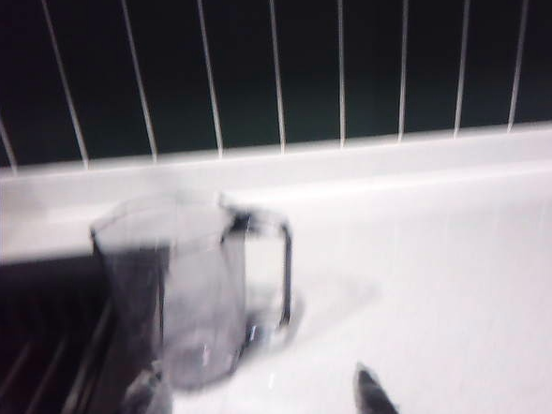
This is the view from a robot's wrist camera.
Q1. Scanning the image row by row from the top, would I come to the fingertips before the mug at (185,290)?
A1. No.

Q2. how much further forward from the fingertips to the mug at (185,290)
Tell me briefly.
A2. 11.2 cm.

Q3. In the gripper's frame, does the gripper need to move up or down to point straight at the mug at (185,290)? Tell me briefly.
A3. Shift down.

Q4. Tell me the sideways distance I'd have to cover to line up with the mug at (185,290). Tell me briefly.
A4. About 5.7 cm to the left, I think.

